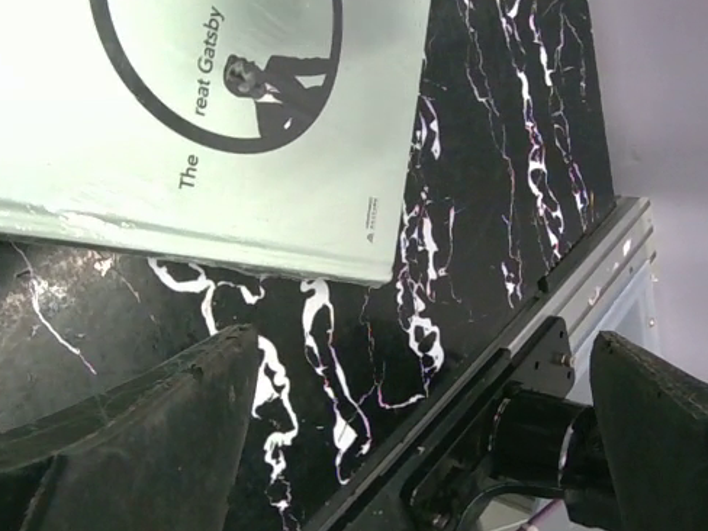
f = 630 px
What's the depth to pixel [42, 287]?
22.3 cm
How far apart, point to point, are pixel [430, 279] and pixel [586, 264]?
20.8 cm
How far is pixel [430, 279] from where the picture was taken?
36.6 cm
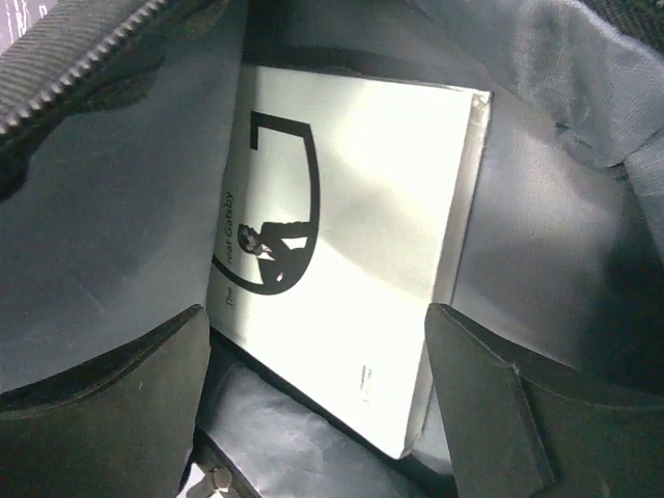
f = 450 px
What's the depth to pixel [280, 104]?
17.6 cm
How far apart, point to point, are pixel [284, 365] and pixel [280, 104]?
11.7 cm
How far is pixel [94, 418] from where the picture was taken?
7.2 cm
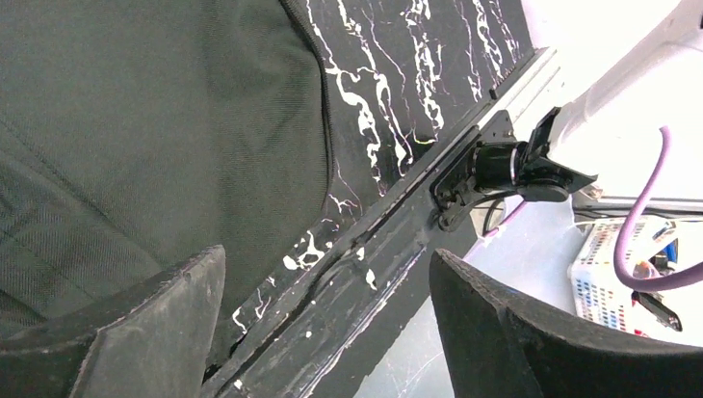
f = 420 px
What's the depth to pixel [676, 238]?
74.9 cm
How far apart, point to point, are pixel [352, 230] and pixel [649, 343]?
35.9 cm
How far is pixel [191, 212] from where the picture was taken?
26.3 cm
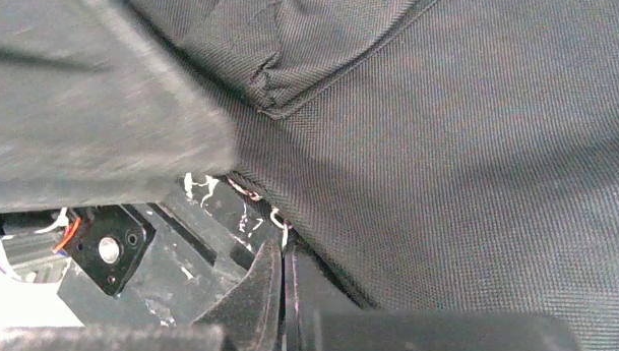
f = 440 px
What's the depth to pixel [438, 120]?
23.6 cm
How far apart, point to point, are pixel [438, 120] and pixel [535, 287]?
9.4 cm
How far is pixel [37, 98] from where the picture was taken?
8.7 cm
